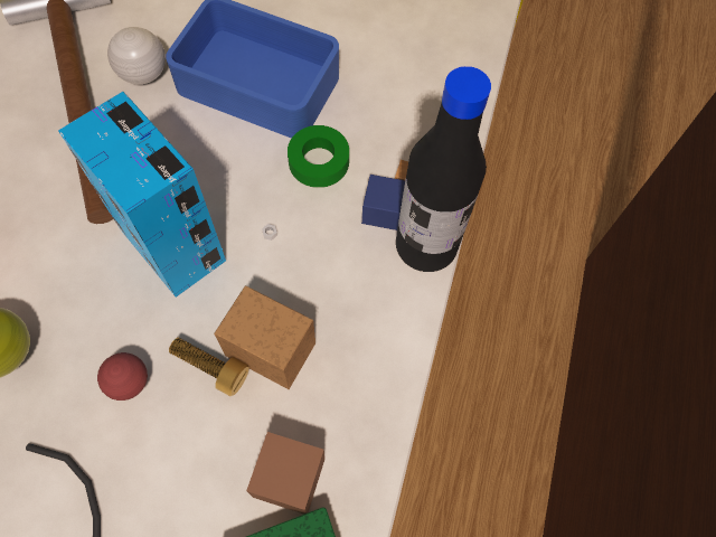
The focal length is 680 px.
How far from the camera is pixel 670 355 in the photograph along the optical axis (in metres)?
0.949

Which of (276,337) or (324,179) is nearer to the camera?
(276,337)

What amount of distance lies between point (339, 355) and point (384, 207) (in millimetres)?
141

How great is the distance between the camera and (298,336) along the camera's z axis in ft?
1.794

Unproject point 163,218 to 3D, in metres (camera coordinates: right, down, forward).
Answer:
(-0.147, -0.038, 0.517)

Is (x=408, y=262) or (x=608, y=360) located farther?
(x=608, y=360)

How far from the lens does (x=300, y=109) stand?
25.91 inches

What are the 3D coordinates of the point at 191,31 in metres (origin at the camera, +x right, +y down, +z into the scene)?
(-0.171, -0.243, 0.702)

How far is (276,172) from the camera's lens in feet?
2.239

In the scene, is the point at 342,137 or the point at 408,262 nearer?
the point at 408,262

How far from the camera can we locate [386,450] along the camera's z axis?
57.3 centimetres

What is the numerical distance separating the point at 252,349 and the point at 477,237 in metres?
1.142

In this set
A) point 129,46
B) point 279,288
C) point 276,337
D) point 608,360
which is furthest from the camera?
point 608,360

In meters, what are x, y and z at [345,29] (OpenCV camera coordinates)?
(-0.014, -0.266, 0.762)

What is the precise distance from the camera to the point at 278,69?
2.402ft

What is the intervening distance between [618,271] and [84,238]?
100.8 centimetres

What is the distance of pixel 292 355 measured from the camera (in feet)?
1.774

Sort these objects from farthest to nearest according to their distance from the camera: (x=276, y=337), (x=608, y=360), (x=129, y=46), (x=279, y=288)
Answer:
(x=608, y=360) > (x=129, y=46) > (x=279, y=288) > (x=276, y=337)

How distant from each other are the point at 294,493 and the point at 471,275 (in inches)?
43.90

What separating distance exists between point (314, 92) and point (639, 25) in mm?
1566

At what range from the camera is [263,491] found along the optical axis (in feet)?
1.682

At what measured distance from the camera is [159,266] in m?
0.564

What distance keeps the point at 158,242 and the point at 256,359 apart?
12.1 centimetres
